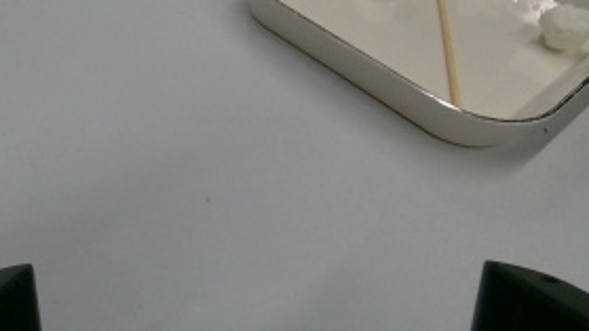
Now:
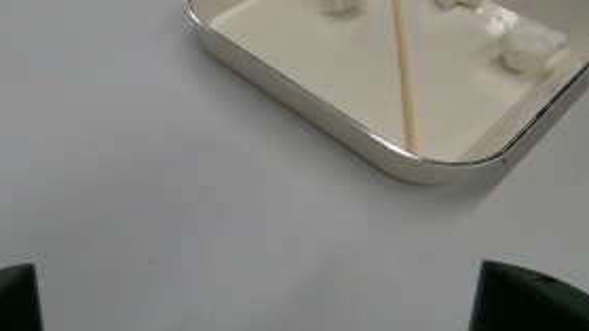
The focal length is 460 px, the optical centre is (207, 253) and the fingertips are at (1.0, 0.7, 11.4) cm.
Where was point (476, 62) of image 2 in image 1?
[517, 41]
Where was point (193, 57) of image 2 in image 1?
[243, 25]
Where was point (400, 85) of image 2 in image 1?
[443, 56]
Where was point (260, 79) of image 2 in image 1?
[311, 42]
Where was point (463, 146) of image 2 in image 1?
[506, 112]
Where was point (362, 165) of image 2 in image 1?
[409, 127]
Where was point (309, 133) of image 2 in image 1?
[356, 95]
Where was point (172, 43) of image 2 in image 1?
[223, 11]
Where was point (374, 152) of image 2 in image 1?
[422, 110]
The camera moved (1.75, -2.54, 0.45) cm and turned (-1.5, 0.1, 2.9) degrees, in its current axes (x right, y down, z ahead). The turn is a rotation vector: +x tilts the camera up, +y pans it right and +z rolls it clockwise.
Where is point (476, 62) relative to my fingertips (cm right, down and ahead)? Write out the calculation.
In image 1: (517, 41)
Lens distortion: small
Without the rotation = (517, 41) rotated by (1.5, -0.1, -2.9) degrees = (508, 11)
Parallax in y = 11 - 62 = -51 px
Pixels from centre = 11 - 253 = -242 px
Depth = (focal length · move down - pixels from centre · move ahead) / parallax = (460 · (-2.54) - (-242) · 0.45) / (-51) = (-1168.4 - (-108.9)) / (-51) = -1059.5 / (-51) = 20.8 cm
Right of the camera ≈ 12.3 cm
Down from the camera ≈ -8.8 cm
Offset = (right, down, depth) - fingertips = (12.3, -8.8, 20.8) - (1.0, 0.7, 11.4) = (11.3, -9.5, 9.4) cm
Between the fingers? no
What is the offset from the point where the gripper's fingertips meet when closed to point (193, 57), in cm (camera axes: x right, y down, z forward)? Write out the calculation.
In image 1: (243, 25)
Lens distortion: small
Without the rotation = (243, 25) rotated by (1.5, -0.1, -2.9) degrees = (231, 8)
Parallax in y = 8 - 57 = -49 px
Pixels from centre = 8 - 253 = -245 px
Depth = (focal length · move down - pixels from centre · move ahead) / parallax = (460 · (-2.54) - (-245) · 0.45) / (-49) = (-1168.4 - (-110.25)) / (-49) = -1058.15 / (-49) = 21.6 cm
Right of the camera = (x - centre x) · depth / focal length = (193 - 207) · 21.6 / 460 = -0.7 cm
Down from the camera = (y - centre y) · depth / focal length = (57 - 253) · 21.6 / 460 = -9.2 cm
Offset = (right, down, depth) - fingertips = (-0.7, -9.2, 21.6) - (1.0, 0.7, 11.4) = (-1.7, -9.9, 10.2) cm
Between the fingers? no
